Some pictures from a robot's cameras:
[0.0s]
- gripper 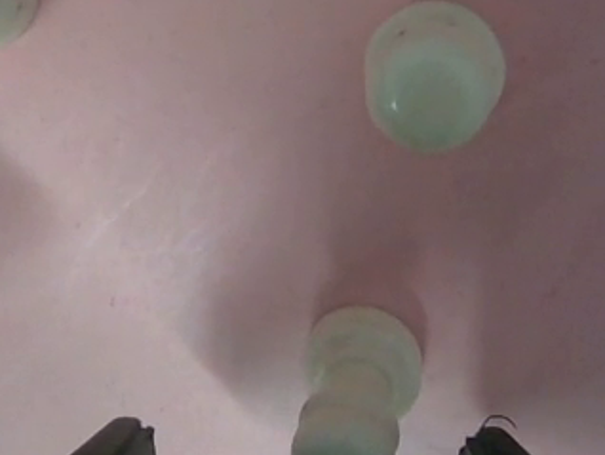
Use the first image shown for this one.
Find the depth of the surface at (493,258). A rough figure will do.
10 centimeters
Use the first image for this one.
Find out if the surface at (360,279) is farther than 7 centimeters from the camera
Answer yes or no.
Yes
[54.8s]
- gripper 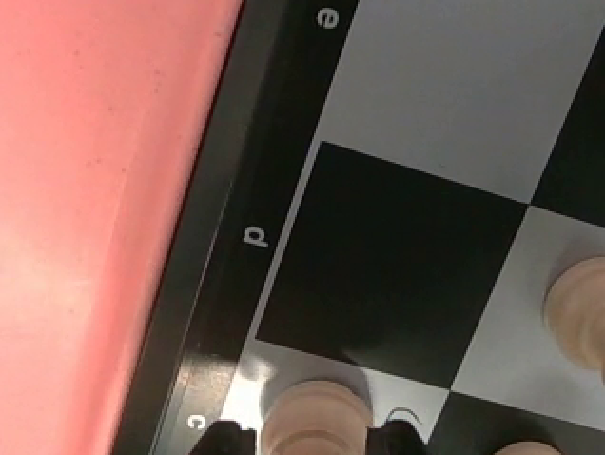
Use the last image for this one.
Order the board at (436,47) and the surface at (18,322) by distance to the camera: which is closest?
The board at (436,47)
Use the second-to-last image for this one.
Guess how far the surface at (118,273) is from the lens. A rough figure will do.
11 centimeters
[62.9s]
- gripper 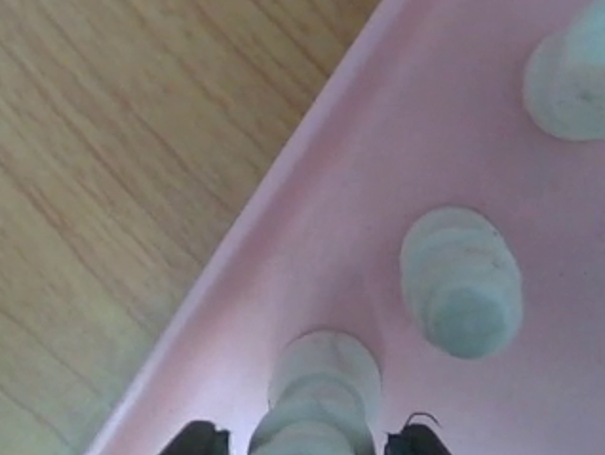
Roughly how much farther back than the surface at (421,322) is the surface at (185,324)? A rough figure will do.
4 centimeters
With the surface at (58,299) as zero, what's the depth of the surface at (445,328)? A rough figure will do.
-5 centimeters
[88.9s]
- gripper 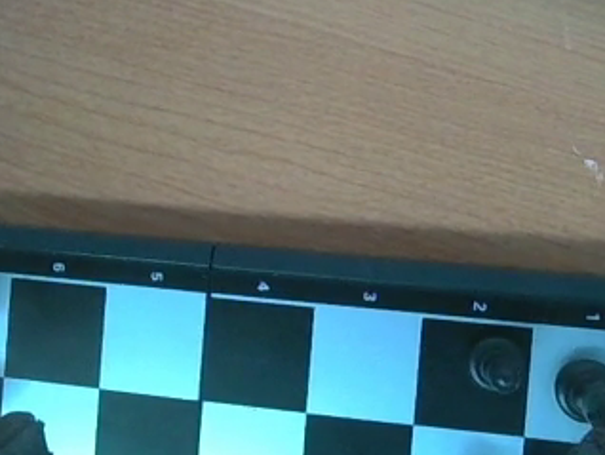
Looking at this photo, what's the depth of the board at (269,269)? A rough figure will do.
22 centimeters
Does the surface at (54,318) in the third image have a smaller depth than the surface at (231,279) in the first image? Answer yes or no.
No
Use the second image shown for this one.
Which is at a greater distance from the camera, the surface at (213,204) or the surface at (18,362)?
The surface at (18,362)
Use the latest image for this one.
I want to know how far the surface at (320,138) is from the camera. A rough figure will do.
24 centimeters
